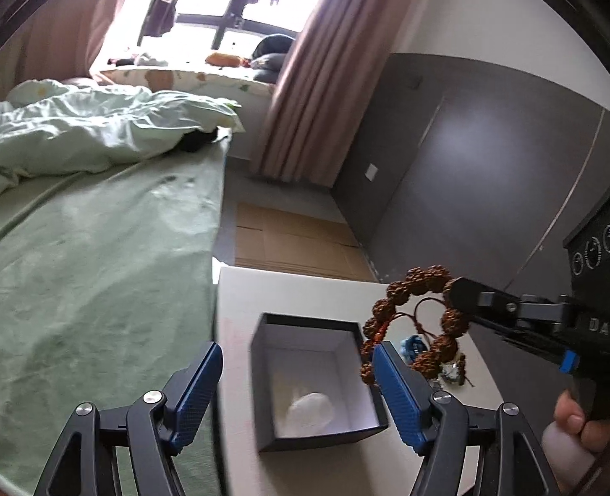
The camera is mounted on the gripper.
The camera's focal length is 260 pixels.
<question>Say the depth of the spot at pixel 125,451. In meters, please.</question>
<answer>I'd say 0.119m.</answer>
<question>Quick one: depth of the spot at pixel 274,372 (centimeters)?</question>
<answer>Maybe 23.5cm.</answer>
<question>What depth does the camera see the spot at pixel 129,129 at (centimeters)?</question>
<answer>Roughly 46.7cm.</answer>
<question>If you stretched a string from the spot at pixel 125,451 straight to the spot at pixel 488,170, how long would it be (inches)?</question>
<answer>Estimated: 42.9in.</answer>
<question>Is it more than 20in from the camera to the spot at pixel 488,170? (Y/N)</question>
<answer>Y.</answer>
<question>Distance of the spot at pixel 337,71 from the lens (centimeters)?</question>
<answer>It's 127.9cm away.</answer>
